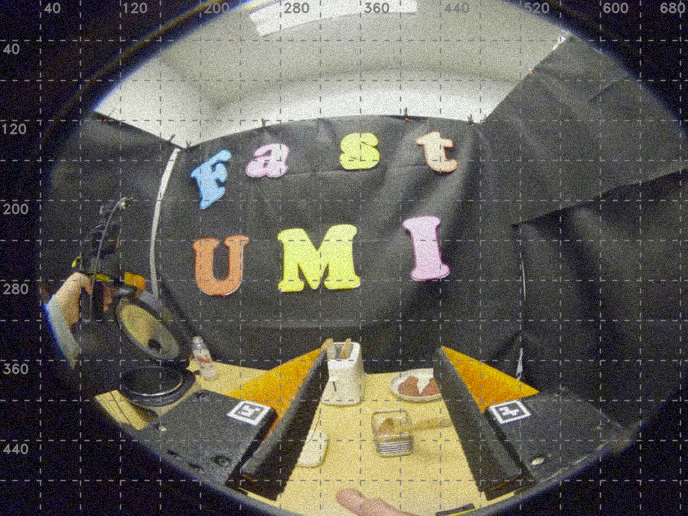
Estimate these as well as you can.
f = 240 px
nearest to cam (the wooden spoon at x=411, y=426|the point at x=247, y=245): wooden spoon at x=411, y=426
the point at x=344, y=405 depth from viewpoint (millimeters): 518
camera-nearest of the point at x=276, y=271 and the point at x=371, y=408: point at x=371, y=408
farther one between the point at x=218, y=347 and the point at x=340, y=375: point at x=218, y=347
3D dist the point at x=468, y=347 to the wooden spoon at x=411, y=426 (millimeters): 676
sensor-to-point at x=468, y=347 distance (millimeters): 799
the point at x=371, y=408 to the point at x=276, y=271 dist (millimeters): 707
